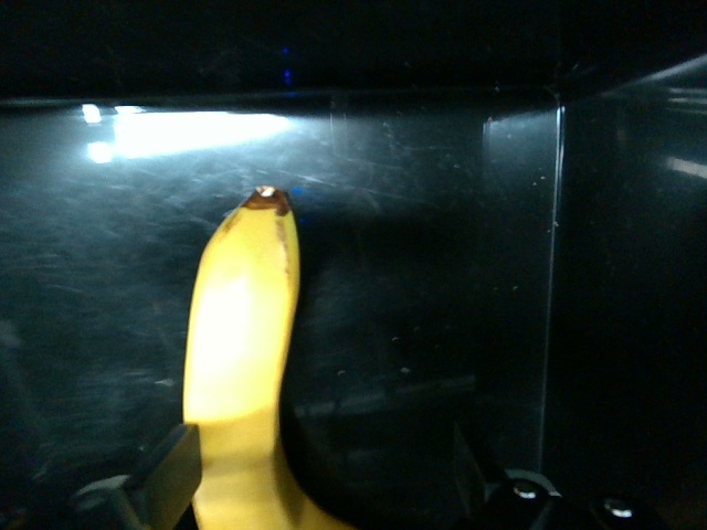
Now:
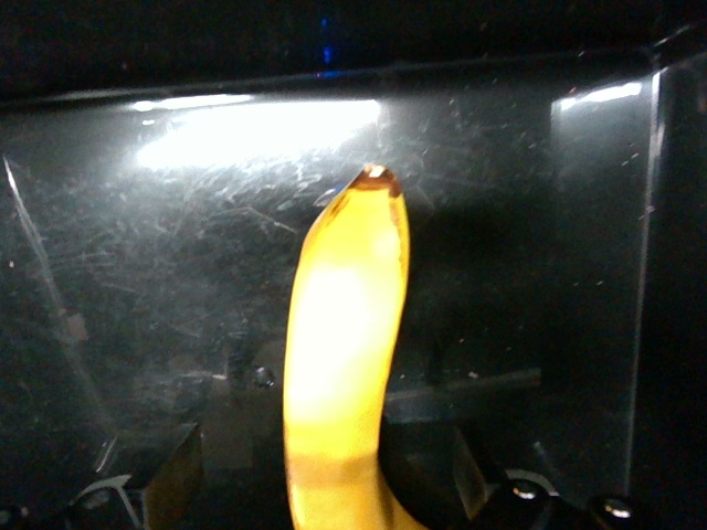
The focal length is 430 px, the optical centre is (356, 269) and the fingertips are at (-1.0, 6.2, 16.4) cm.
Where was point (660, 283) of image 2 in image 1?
[564, 288]
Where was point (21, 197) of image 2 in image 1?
out of view
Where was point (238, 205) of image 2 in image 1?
[186, 212]
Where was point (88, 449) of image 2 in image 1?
[25, 451]
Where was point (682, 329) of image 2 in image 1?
[580, 328]
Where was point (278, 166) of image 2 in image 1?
[225, 176]
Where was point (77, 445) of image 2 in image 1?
[13, 447]
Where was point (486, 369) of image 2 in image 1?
[417, 364]
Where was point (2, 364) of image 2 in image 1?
out of view
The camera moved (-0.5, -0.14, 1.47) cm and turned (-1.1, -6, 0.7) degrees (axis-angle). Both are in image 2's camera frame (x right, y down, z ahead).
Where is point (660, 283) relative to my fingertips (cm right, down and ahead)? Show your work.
Same point in image 1: (564, 288)
Lens distortion: small
With the camera's turn undone = (564, 288) rotated by (1.1, 6, -0.7) degrees = (623, 278)
Parallax in x = 623 - 660 = -37 px
Pixels from centre = 623 - 356 = 267 px
Depth = (focal length * move right - pixels from centre * move ahead) / parallax = (430 * (-0.5) - 267 * 1.47) / (-37) = (-215 - 392.49) / (-37) = -607.49 / (-37) = 16.4 cm
Right of the camera = (x - centre x) * depth / focal length = (660 - 356) * 16.4 / 430 = 11.6 cm
Down from the camera = (y - centre y) * depth / focal length = (283 - 269) * 16.4 / 430 = 0.5 cm
From the fingertips = (right, down, depth) - fingertips = (11.6, 0.5, 16.4) - (-1.0, 6.2, 16.4) = (12.6, -5.7, 0.0) cm
Between the fingers? no
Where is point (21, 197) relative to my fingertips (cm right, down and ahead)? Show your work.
Same point in image 1: out of view, so can't triangulate
Estimated depth ≈ 15.4 cm
Right of the camera ≈ -12.2 cm
Down from the camera ≈ -2.6 cm
From the fingertips = (right, down, depth) - fingertips = (-12.2, -2.6, 15.4) - (-1.0, 6.2, 16.4) = (-11.2, -8.8, -1.0) cm
Between the fingers? no
